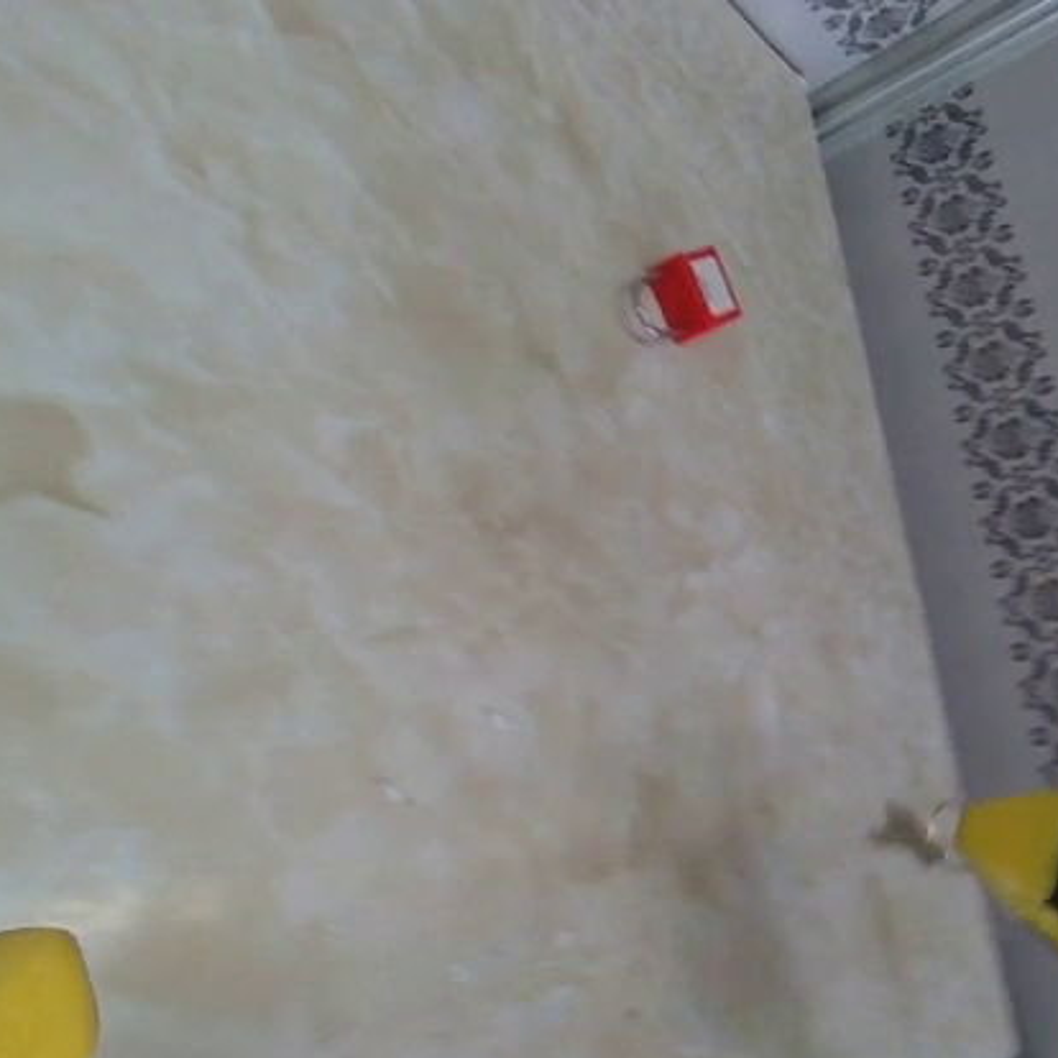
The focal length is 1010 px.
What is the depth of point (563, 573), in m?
0.370
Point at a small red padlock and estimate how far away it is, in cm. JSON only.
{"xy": [693, 295], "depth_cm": 47.4}
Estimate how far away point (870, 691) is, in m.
0.577
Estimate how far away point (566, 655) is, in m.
0.360
